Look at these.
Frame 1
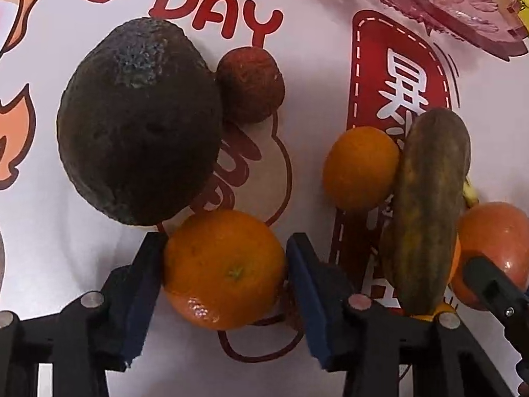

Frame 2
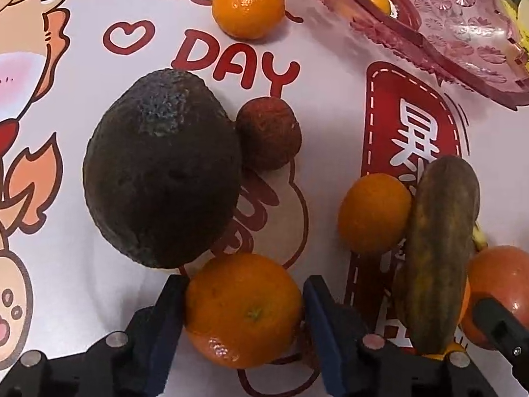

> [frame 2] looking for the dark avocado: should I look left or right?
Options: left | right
left
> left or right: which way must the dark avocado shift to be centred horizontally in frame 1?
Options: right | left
right
